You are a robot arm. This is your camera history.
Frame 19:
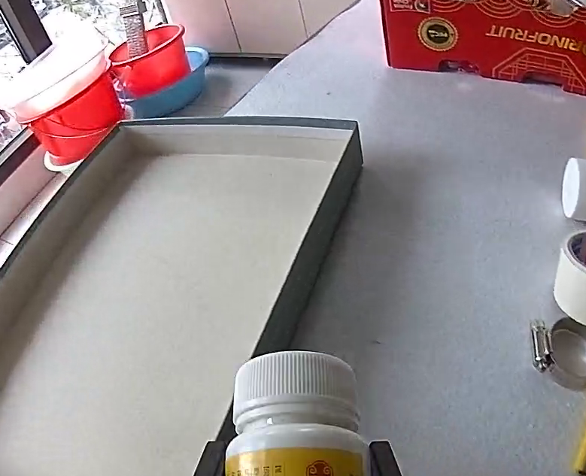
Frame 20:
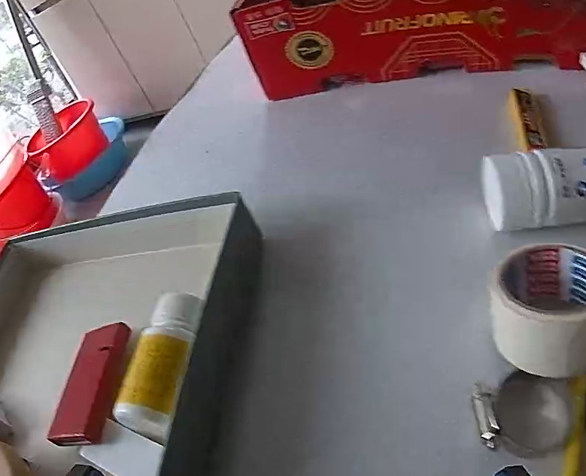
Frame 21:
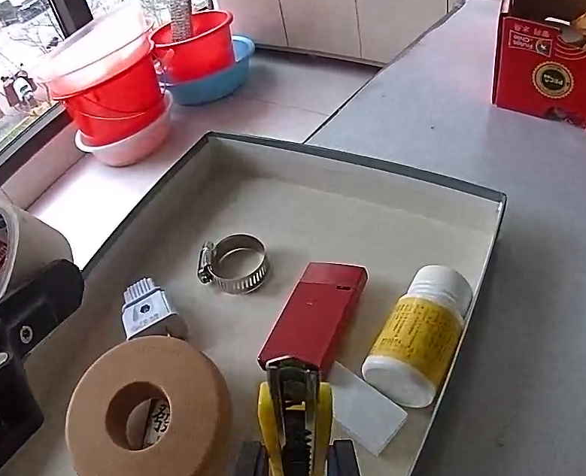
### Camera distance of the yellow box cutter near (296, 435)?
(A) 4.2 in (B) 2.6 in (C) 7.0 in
A

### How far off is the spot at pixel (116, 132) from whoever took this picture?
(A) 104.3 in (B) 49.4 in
B

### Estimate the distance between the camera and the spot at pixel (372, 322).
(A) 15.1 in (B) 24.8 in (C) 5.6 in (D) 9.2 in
D

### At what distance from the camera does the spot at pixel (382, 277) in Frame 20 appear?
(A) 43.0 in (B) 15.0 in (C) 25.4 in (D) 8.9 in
D

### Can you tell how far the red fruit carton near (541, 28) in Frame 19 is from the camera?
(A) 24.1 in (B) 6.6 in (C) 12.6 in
C

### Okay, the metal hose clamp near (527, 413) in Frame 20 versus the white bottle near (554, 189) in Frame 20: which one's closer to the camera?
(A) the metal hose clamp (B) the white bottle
A

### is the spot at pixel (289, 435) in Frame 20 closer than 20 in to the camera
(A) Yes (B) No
A

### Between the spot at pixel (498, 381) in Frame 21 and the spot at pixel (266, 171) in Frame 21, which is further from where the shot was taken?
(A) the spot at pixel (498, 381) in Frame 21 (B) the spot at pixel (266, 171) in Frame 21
B

